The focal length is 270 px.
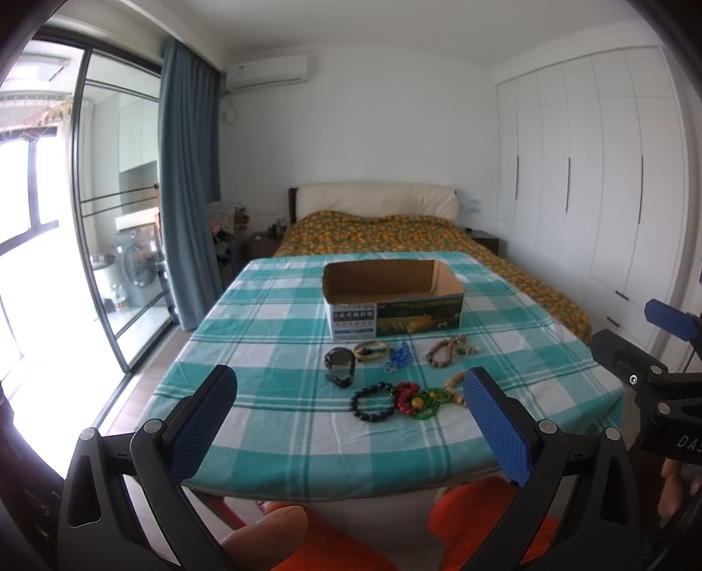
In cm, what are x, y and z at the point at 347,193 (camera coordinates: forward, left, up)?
(249.2, 0.8, 93.0)

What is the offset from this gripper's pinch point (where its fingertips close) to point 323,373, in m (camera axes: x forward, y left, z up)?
(0.299, 0.042, -0.101)

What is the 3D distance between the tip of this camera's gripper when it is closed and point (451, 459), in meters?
0.252

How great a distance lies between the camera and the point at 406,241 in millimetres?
2264

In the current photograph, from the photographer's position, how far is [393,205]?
253.3 centimetres

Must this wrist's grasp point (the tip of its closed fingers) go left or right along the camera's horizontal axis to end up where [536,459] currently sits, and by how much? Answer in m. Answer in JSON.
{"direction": "right", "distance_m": 0.057}

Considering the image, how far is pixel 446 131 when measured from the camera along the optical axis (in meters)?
2.392

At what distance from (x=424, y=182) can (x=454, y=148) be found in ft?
1.781

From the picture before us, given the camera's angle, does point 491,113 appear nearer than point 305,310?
No

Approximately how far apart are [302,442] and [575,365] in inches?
20.20

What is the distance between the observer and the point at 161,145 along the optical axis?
134.2cm

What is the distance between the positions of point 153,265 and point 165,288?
1.198 feet

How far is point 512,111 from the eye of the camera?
2.038 meters

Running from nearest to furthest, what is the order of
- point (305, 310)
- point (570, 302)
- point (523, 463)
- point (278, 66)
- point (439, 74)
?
point (523, 463), point (305, 310), point (570, 302), point (278, 66), point (439, 74)

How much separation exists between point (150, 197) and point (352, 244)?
1.754 metres

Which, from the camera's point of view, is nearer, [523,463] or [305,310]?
[523,463]

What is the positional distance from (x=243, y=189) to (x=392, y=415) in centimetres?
279.1

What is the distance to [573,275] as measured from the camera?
167.0 cm

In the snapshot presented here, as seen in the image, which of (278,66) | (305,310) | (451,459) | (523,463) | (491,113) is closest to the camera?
(523,463)

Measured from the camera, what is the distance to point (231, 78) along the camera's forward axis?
6.147ft

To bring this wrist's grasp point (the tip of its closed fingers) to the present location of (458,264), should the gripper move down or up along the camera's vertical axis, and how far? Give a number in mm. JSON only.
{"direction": "up", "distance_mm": 131}

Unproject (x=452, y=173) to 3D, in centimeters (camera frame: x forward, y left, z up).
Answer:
(258.2, -111.7, 126.8)

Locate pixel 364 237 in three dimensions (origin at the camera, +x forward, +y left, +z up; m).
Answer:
(2.295, -0.135, 0.454)

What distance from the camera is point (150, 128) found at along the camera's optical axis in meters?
1.724

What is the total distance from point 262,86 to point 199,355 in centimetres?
278.4

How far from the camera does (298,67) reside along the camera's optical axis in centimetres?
191.0
